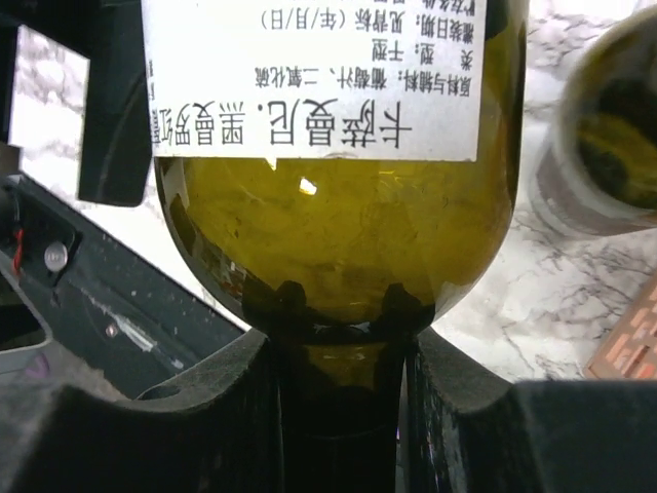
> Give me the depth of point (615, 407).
3.2 centimetres.
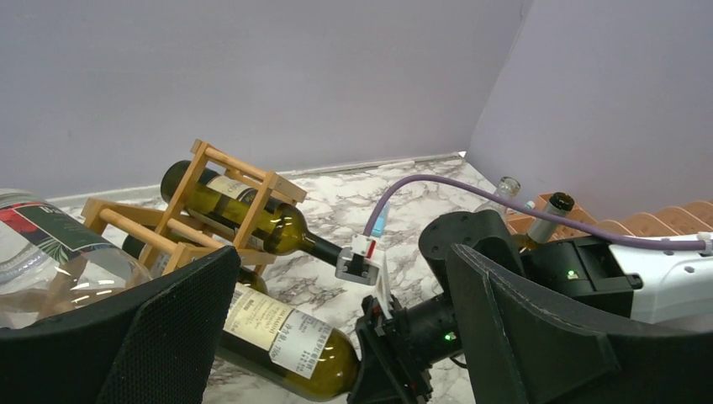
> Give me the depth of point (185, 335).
10.2 centimetres.
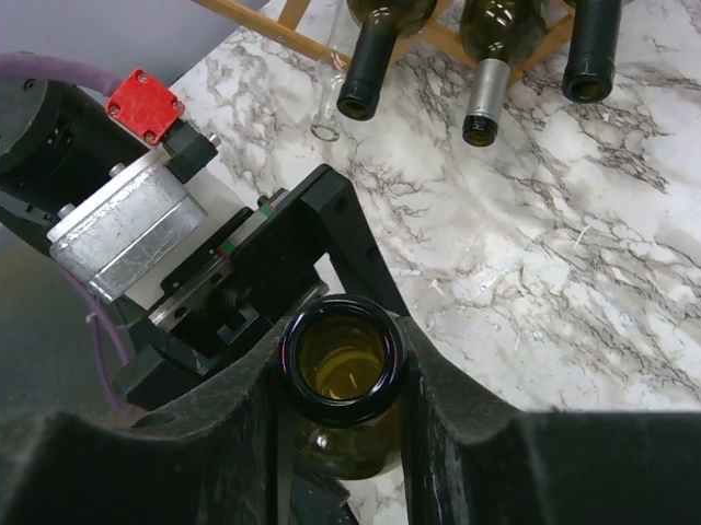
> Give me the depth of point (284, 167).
55.3 centimetres.
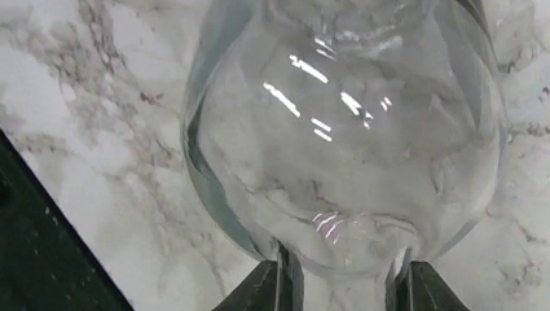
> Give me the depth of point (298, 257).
13.5 centimetres.
